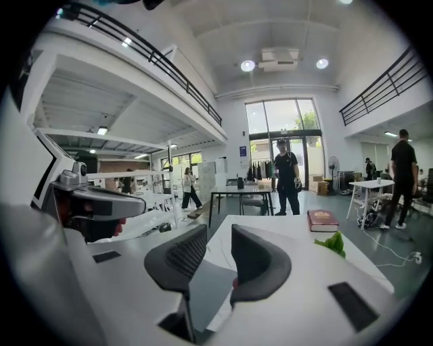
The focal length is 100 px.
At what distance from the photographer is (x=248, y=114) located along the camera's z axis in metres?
4.602

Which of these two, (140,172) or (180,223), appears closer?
(140,172)

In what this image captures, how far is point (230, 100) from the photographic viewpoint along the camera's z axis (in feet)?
15.240

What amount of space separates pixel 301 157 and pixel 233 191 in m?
4.186

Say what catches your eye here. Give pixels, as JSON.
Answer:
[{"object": "grey notebook", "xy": [207, 284]}]

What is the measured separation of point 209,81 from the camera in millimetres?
3604

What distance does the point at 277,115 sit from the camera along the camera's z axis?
13.543 feet

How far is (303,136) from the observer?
375.3 cm

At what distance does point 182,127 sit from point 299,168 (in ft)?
16.763

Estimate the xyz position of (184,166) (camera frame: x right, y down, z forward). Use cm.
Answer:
(-203.3, -45.3, 580.5)

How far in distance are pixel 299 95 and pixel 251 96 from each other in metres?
2.477

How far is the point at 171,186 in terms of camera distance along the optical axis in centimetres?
174.5

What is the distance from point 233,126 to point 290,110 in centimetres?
294.3

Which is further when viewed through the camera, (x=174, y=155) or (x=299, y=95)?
(x=174, y=155)

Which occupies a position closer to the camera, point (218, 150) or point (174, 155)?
point (218, 150)

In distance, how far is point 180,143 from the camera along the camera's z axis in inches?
185.68

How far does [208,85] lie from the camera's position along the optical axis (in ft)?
12.453

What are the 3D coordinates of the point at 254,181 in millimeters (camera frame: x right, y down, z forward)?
(1529, 343, 4329)
